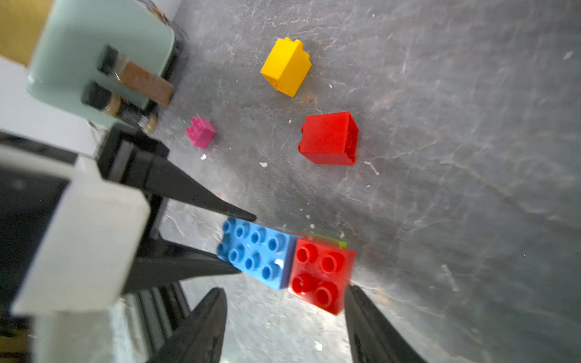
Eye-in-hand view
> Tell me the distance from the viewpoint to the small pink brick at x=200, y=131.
Around 28.3 centimetres.
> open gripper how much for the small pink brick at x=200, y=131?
3.3 centimetres or so.
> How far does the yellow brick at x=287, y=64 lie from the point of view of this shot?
I'd estimate 20.4 centimetres.
